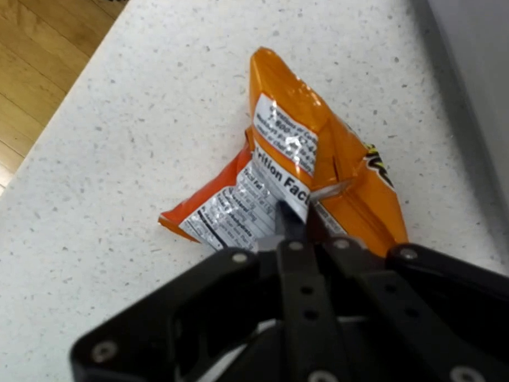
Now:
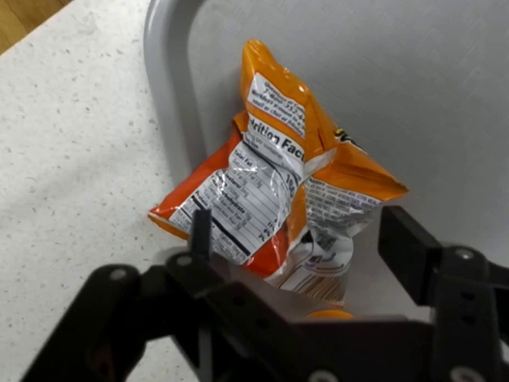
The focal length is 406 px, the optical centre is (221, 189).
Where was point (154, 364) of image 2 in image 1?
hidden
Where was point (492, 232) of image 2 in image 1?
out of view
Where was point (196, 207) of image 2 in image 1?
moved
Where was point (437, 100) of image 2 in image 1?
out of view
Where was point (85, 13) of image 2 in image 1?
out of view
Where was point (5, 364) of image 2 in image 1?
hidden
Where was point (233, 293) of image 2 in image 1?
on the gripper
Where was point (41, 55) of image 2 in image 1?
out of view
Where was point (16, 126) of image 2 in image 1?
[223, 26]
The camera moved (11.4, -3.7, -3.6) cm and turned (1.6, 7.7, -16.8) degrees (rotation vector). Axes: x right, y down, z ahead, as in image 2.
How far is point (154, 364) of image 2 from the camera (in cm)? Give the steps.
In image 1: hidden, so can't triangulate
Depth ≈ 28.2 cm
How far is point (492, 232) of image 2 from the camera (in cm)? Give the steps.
In image 1: out of view, so can't triangulate
Depth ≈ 24.4 cm
